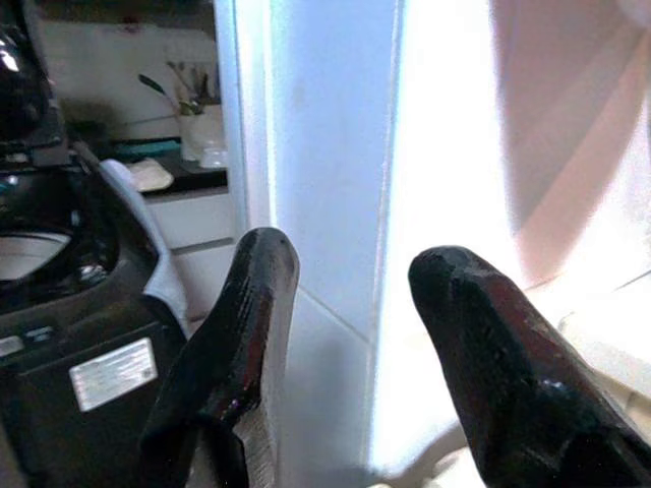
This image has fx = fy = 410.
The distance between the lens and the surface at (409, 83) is 0.181 m.
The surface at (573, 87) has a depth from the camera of 0.220 m.
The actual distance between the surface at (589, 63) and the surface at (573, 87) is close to 0.015 m.
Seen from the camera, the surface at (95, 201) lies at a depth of 0.439 m.
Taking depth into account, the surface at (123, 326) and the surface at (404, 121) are 0.309 m apart.
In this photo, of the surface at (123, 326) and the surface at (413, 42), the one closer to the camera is the surface at (413, 42).
